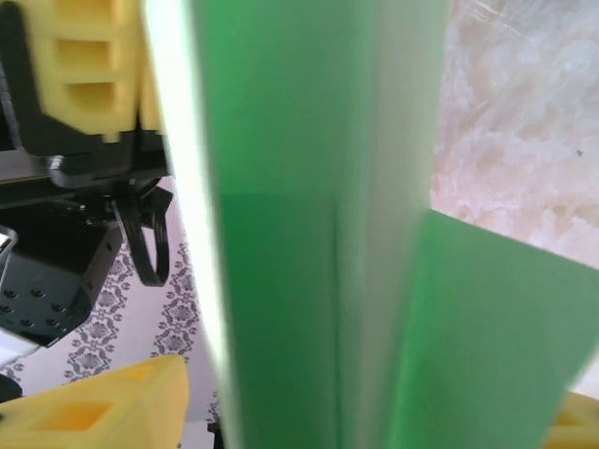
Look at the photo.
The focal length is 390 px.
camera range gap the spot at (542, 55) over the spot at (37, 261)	0.115 meters
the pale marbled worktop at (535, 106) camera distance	0.294 meters
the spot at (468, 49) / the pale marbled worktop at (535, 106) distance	0.141 meters
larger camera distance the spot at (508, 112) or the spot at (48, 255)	the spot at (508, 112)
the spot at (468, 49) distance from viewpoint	0.400 meters
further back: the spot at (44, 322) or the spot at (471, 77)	the spot at (471, 77)
